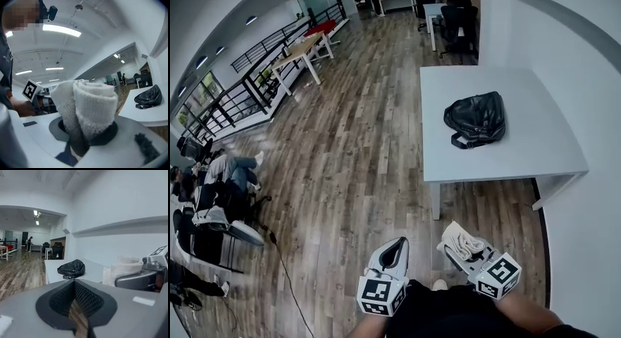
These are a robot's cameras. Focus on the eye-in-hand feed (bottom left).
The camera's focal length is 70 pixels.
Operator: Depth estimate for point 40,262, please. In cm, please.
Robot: 312.6 cm
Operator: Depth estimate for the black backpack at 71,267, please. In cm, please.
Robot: 84.0 cm
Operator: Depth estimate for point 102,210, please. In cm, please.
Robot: 108.8 cm
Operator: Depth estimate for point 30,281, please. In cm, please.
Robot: 145.7 cm
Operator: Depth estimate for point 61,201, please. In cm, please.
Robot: 182.5 cm
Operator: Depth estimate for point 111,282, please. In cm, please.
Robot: 15.6 cm
